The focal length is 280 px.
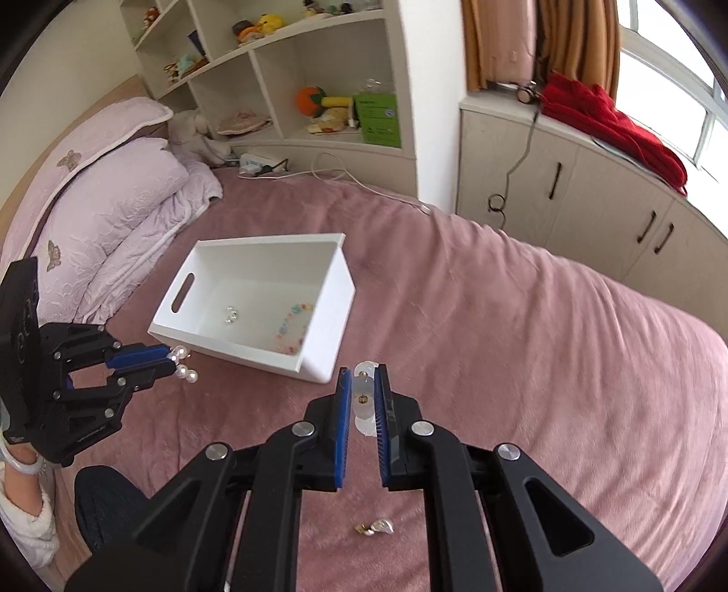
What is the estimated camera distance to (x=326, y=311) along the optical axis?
321 mm

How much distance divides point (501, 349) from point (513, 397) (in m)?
0.065

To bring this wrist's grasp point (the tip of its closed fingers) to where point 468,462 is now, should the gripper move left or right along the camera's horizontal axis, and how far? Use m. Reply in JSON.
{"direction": "right", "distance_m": 0.029}

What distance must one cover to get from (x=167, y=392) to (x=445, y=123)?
83.8cm

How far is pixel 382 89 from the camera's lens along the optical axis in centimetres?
41.4

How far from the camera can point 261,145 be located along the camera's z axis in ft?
2.282

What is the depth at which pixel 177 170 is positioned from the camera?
500 mm

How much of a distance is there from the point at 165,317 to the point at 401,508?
441 mm

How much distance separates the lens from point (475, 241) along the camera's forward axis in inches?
16.74

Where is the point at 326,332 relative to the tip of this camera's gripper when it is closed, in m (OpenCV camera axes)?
(-0.045, -0.002, 0.199)

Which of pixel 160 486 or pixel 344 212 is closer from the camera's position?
pixel 160 486

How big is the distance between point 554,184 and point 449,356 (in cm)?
68.5

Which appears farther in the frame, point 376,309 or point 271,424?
point 376,309

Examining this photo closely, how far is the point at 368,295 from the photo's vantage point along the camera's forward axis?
0.410m

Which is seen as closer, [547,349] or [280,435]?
[280,435]

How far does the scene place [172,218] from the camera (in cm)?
57.9

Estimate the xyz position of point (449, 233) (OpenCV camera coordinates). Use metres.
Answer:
(0.142, -0.115, 0.442)

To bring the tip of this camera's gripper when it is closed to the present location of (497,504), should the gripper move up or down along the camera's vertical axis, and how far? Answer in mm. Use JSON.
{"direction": "down", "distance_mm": 17}

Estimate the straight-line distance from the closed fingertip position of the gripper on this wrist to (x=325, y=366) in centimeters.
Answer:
21.6

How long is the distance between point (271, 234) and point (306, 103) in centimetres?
36.5

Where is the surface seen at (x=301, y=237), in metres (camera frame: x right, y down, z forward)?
(-0.084, -0.089, 0.366)

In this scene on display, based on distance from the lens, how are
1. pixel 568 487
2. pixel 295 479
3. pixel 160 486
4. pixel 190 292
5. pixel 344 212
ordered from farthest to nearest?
pixel 344 212 > pixel 190 292 > pixel 160 486 > pixel 568 487 > pixel 295 479

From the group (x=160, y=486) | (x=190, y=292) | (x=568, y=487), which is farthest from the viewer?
(x=190, y=292)

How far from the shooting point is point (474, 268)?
395 mm

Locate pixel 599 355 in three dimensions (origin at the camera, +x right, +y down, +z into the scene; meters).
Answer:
(0.322, 0.071, 0.276)

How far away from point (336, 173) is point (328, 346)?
0.470 metres

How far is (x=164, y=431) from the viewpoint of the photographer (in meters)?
0.340
